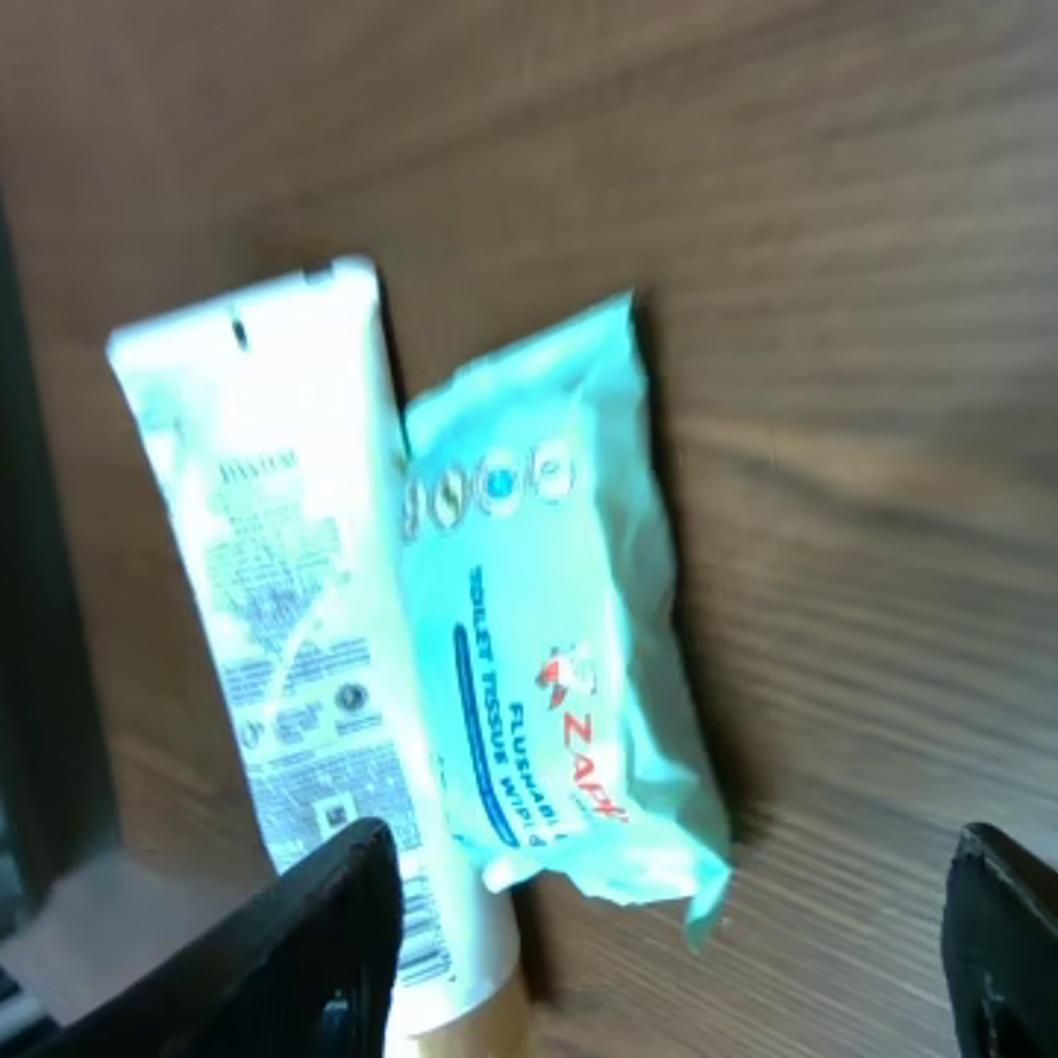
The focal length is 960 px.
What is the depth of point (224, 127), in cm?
25.9
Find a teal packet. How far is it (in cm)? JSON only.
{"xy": [580, 794], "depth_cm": 18.6}
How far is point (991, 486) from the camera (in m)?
0.160
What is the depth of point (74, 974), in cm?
52.2
